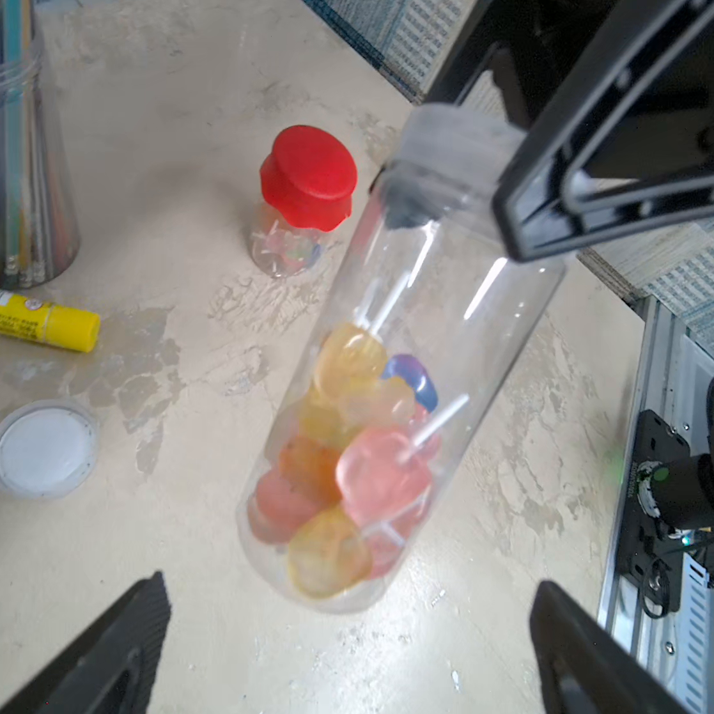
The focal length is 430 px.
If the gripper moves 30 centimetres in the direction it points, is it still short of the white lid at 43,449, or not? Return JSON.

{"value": false}

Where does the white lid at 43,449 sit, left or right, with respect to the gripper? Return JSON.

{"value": "left"}

